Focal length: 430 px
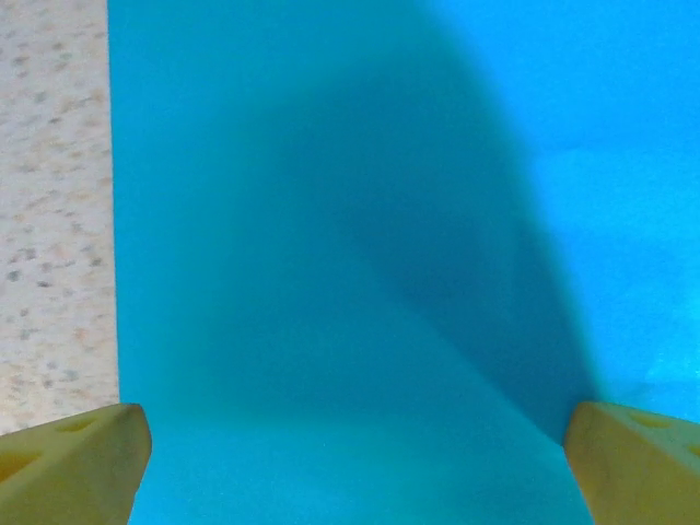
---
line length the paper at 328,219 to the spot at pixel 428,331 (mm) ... 36
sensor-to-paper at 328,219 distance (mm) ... 105
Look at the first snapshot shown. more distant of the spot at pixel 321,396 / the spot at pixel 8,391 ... spot at pixel 8,391
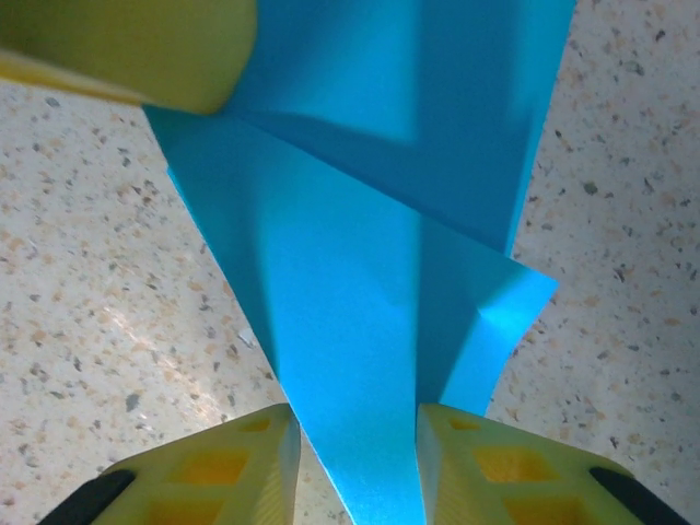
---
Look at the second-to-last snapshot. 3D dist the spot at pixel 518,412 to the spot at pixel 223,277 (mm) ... 80
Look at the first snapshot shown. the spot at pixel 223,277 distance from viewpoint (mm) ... 113
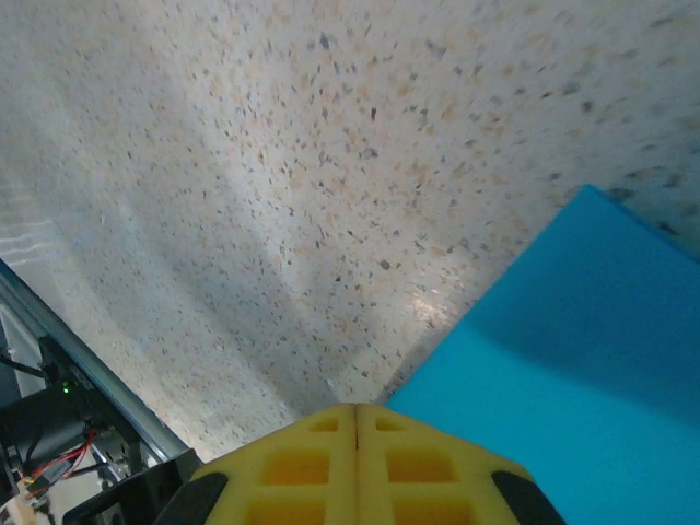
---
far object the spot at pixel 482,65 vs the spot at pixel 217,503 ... spot at pixel 482,65
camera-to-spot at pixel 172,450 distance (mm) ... 317
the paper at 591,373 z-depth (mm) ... 103
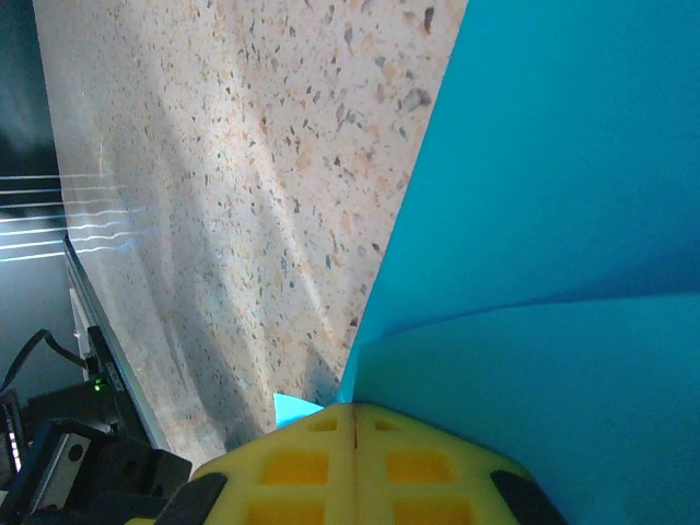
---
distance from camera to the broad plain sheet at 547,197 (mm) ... 57
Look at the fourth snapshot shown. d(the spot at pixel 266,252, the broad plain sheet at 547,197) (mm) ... 84
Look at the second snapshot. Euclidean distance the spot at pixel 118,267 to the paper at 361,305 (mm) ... 71
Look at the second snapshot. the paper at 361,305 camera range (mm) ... 98
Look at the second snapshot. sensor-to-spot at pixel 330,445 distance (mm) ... 99
